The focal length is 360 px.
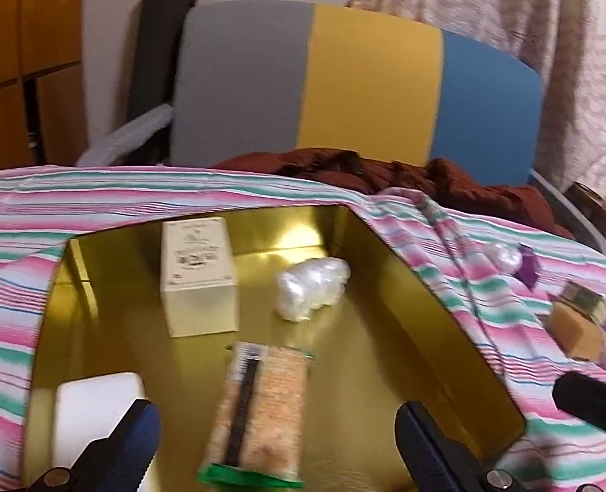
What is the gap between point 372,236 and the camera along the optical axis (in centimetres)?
32.6

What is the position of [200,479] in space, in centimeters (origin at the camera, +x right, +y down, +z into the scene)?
(-5.4, 12.3, 15.9)

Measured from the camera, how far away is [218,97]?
3.191 feet

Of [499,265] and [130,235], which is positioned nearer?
[130,235]

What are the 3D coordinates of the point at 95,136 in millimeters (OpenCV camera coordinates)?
(-856, -497, 1314)

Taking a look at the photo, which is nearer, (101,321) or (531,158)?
(101,321)

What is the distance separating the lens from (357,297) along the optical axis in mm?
326

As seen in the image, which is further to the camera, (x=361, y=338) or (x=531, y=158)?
(x=531, y=158)

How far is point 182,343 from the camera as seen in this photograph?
0.254 m

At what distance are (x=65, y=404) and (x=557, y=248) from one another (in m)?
0.693

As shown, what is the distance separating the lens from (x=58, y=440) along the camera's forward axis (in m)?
0.152

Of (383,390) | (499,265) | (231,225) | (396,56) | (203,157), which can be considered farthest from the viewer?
(203,157)

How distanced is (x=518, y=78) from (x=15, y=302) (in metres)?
1.320

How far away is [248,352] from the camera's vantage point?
22.8 centimetres

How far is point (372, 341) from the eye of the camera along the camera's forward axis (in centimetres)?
28.2

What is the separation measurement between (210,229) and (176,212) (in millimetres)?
145

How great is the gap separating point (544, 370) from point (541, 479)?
0.126 meters

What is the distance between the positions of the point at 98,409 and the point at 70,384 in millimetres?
29

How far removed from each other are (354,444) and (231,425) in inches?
3.24

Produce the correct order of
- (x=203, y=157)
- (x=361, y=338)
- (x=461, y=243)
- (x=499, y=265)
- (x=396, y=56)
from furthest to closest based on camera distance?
(x=203, y=157) → (x=396, y=56) → (x=461, y=243) → (x=499, y=265) → (x=361, y=338)

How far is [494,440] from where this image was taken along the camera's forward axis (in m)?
0.186

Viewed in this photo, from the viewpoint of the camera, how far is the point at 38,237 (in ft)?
1.162

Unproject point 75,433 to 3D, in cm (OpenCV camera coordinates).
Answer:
(-13.1, 10.4, 15.8)
